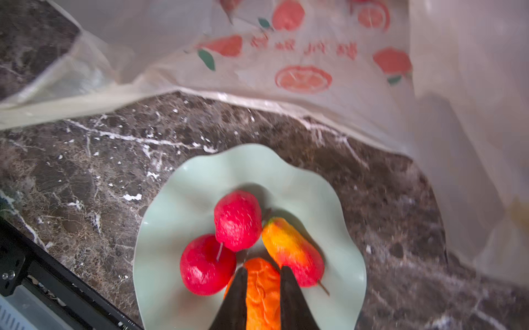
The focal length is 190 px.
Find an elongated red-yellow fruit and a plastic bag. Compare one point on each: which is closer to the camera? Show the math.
Elongated red-yellow fruit: pixel (291, 250), depth ≈ 19.0 cm
Plastic bag: pixel (315, 58), depth ≈ 25.2 cm
Comparison: 19.0 < 25.2
Closer to the camera: elongated red-yellow fruit
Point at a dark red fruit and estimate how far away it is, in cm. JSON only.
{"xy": [206, 274], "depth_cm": 19.0}
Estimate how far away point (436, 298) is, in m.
0.207
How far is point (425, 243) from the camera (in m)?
0.214
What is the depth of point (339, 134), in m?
0.240
